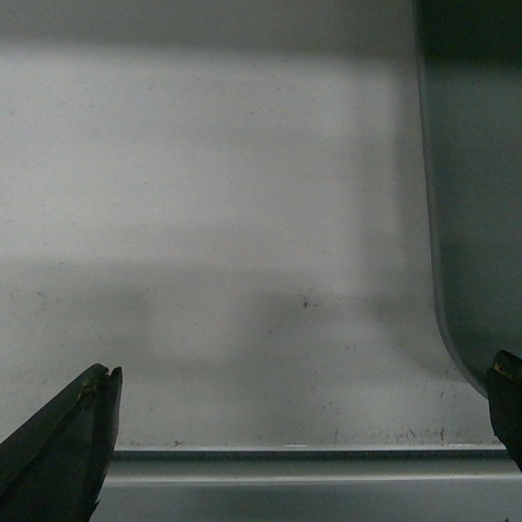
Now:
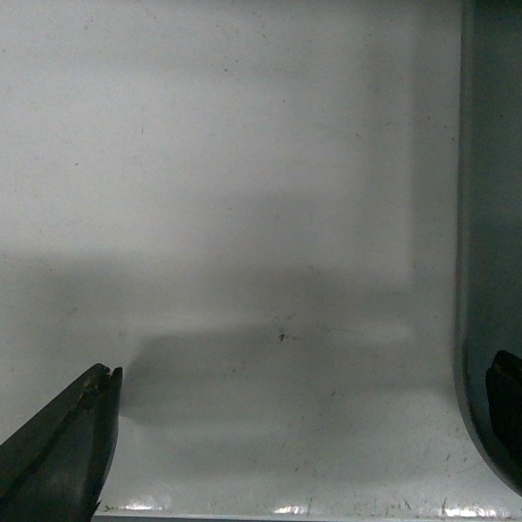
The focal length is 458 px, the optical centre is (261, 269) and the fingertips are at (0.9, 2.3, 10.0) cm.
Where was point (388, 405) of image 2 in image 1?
[391, 355]
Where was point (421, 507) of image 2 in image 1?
[424, 435]
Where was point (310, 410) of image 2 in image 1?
[331, 360]
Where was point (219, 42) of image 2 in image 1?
[247, 94]
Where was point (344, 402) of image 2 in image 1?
[357, 353]
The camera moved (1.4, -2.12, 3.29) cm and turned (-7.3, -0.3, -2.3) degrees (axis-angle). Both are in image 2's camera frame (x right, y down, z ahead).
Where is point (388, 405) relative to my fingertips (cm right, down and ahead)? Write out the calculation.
Same point in image 1: (391, 355)
Lens distortion: small
Corrected for the turn = (391, 355) rotated by (7.3, 0.3, 2.3) degrees = (389, 301)
Shift in y = 301 - 405 = -104 px
Pixels from centre = 301 - 269 = 32 px
Depth = (focal length * move down - pixels from centre * move ahead) / shift = (458 * (-2.12) - 32 * 3.29) / (-104) = (-970.96 - 105.28) / (-104) = -1076.24 / (-104) = 10.3 cm
Right of the camera = (x - centre x) * depth / focal length = (388 - 261) * 10.3 / 458 = 2.9 cm
Down from the camera = (y - centre y) * depth / focal length = (405 - 269) * 10.3 / 458 = 3.1 cm
Offset = (right, down, depth) - fingertips = (2.9, 3.1, 10.3) - (0.9, 2.3, 10.0) = (2.0, 0.8, 0.3) cm
Between the fingers? maybe
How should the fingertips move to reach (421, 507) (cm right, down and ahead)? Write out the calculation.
Same point in image 1: (424, 435)
Lens distortion: small
Corrected for the turn = (424, 435) rotated by (7.3, 0.3, 2.3) degrees = (415, 378)
Shift in y = 378 - 507 = -129 px
Pixels from centre = 378 - 269 = 109 px
Depth = (focal length * move down - pixels from centre * move ahead) / shift = (458 * (-2.12) - 109 * 3.29) / (-129) = (-970.96 - 358.61) / (-129) = -1329.57 / (-129) = 10.3 cm
Right of the camera = (x - centre x) * depth / focal length = (421 - 261) * 10.3 / 458 = 3.6 cm
Down from the camera = (y - centre y) * depth / focal length = (507 - 269) * 10.3 / 458 = 5.4 cm
Offset = (right, down, depth) - fingertips = (3.6, 5.4, 10.3) - (0.9, 2.3, 10.0) = (2.7, 3.1, 0.3) cm
Between the fingers? no
